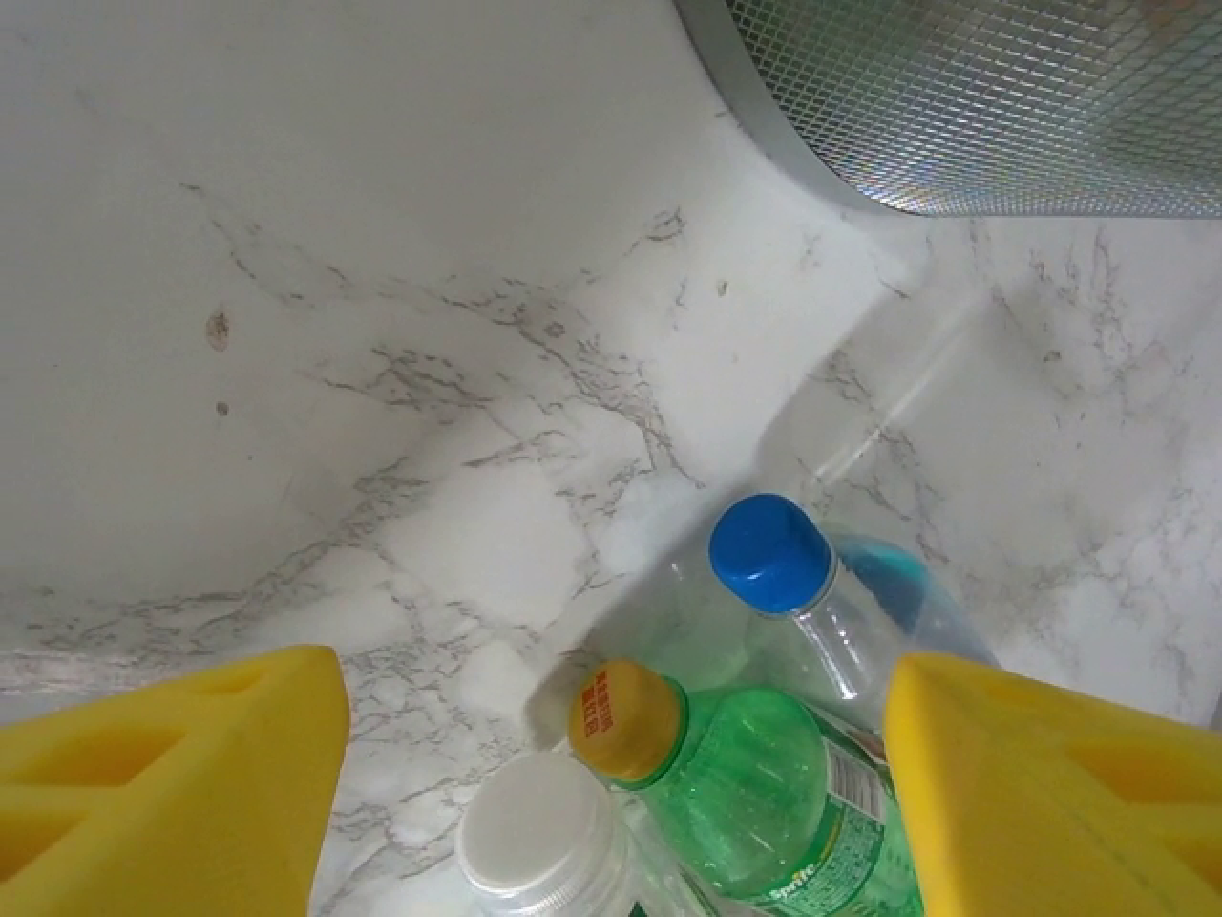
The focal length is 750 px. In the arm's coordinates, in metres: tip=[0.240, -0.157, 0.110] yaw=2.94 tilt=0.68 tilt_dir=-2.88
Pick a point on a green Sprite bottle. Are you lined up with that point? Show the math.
Green Sprite bottle: pixel (764, 803)
Going straight down, the gripper lands at: (368, 499)
Offset right in the image: about 0.085 m
Offset up in the image: about -0.089 m
Image right, in the arm's axes = (cos(yaw), sin(yaw)) = (cos(2.94), sin(2.94)) = (-0.980, 0.200)
Image up, in the arm's axes = (-sin(yaw), cos(yaw)) = (-0.200, -0.980)
Move = offset right * image right + offset up * image up = 0.085 * (-0.980, 0.200) + (-0.089) * (-0.200, -0.980) = (-0.066, 0.104) m
Target = tip + move = (0.240, -0.157) + (-0.066, 0.104) = (0.174, -0.053) m
Distance to move = sqrt((-0.066)^2 + 0.104^2) = 0.123 m
Lined up (within 0.02 m)? 0.123 >= 0.02, so no
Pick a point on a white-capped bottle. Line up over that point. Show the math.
White-capped bottle: pixel (535, 851)
Going straight down, the gripper lands at: (368, 499)
Offset right in the image: about 0.026 m
Offset up in the image: about -0.090 m
Image right, in the arm's axes = (cos(yaw), sin(yaw)) = (cos(2.94), sin(2.94)) = (-0.980, 0.200)
Image up, in the arm's axes = (-sin(yaw), cos(yaw)) = (-0.200, -0.980)
Move = offset right * image right + offset up * image up = 0.026 * (-0.980, 0.200) + (-0.090) * (-0.200, -0.980) = (-0.007, 0.093) m
Target = tip + move = (0.240, -0.157) + (-0.007, 0.093) = (0.233, -0.064) m
Distance to move = sqrt((-0.007)^2 + 0.093^2) = 0.093 m
Lined up to begin with (within 0.02 m)? 0.093 >= 0.02, so no
